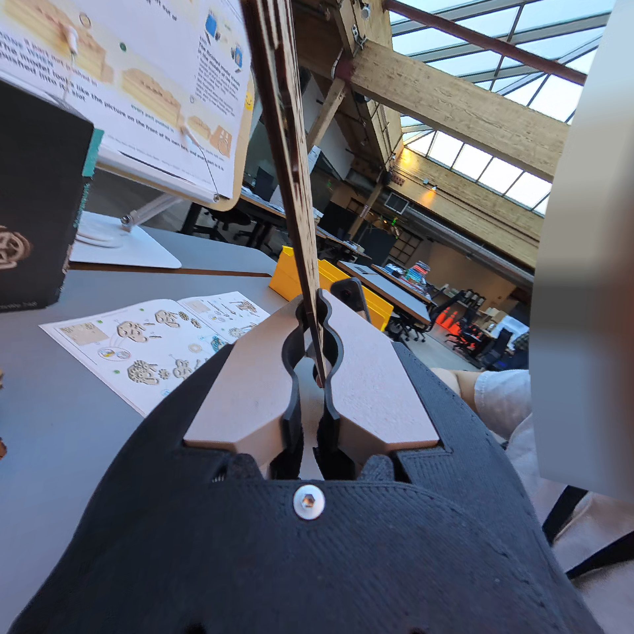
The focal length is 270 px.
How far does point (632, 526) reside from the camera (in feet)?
0.776

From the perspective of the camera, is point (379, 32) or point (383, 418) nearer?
point (383, 418)

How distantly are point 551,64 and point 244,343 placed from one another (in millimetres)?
5137

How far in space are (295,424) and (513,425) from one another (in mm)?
477

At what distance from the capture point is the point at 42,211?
202 mm

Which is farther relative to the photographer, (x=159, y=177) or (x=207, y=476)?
(x=159, y=177)

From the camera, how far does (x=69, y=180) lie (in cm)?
20.4

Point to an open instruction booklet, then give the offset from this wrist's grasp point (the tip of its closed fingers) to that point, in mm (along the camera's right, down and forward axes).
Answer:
[154,343], offset (-171, 42, 129)

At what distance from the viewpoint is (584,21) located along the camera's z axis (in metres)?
3.686

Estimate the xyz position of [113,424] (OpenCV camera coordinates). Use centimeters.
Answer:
(-15.1, 7.9, 19.7)

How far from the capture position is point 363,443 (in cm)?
6.7

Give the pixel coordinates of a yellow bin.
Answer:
(291, 278)

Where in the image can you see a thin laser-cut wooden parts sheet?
(291, 164)

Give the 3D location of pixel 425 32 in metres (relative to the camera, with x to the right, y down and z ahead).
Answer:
(1.702, -4.484, 4.188)

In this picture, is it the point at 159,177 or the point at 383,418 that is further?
the point at 159,177

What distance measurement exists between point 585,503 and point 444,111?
4.807 metres

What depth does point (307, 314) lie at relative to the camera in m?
0.115

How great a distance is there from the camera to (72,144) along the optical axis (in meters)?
0.192

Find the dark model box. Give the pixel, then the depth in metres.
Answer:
(34,205), 0.196 metres

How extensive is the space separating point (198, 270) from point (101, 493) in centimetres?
50.2

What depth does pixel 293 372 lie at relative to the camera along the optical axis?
96 mm

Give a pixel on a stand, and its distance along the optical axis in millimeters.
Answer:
(125,241), 433 millimeters
